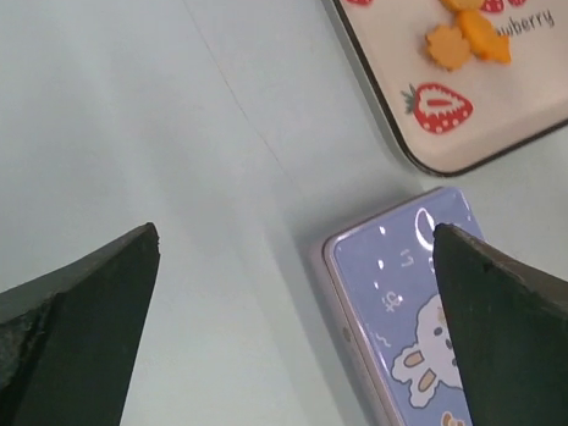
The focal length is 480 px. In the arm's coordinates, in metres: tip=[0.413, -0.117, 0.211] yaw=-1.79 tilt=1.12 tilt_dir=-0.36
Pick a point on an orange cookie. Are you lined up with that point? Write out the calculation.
Orange cookie: pixel (448, 49)
Where the gripper would land if lowered straight down: (219, 266)
Gap right in the picture: about 0.189 m
Gap up in the picture: about 0.186 m
Picture right, in the arm's axes = (cos(yaw), sin(yaw)) = (cos(-1.79), sin(-1.79)) = (-0.217, -0.976)
Picture up, in the arm's axes = (-sin(yaw), cos(yaw)) = (0.976, -0.217)
Move = gap right * picture right + gap up * picture up = 0.189 * (-0.217, -0.976) + 0.186 * (0.976, -0.217) = (0.141, -0.225) m
Target = tip + move = (0.413, -0.117) + (0.141, -0.225) = (0.554, -0.342) m
Length of the move = sqrt(0.141^2 + (-0.225)^2) = 0.266 m
Lined up (within 0.02 m)? 0.266 >= 0.02, so no
